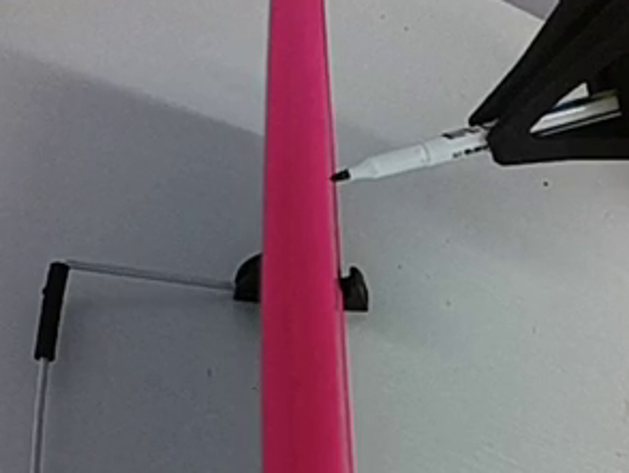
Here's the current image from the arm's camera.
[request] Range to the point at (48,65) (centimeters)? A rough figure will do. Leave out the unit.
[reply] 49
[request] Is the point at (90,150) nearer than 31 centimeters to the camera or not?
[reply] No.
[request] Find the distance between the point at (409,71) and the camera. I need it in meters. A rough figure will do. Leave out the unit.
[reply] 0.55
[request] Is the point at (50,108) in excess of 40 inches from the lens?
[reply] No.
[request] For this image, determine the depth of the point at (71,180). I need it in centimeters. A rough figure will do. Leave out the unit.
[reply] 43
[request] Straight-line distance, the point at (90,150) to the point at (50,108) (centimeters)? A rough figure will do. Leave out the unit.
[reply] 5
